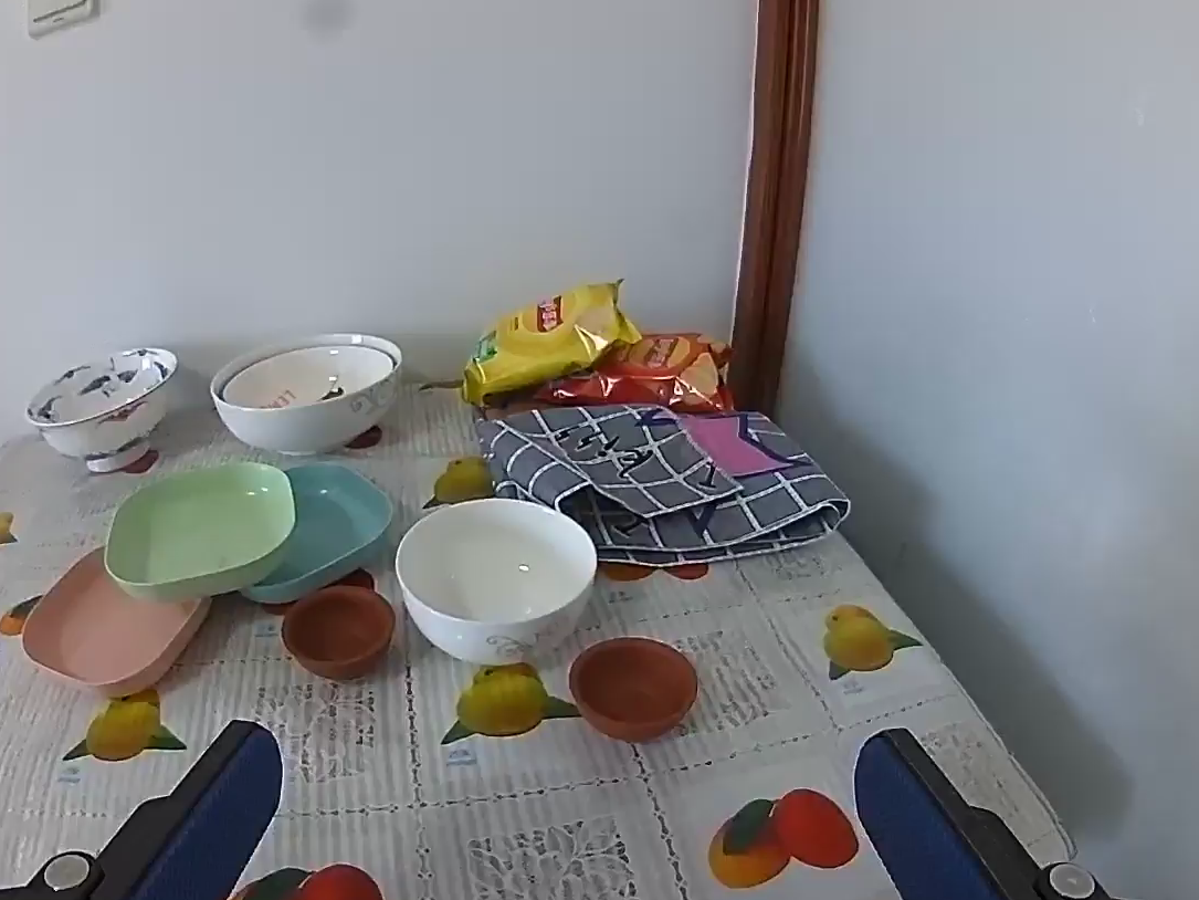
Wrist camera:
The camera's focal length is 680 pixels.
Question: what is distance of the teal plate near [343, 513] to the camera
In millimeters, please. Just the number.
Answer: 534

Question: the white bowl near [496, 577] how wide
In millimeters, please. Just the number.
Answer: 118

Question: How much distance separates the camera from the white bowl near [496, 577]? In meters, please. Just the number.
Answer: 0.453

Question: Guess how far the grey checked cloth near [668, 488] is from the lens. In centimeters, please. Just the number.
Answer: 54.1

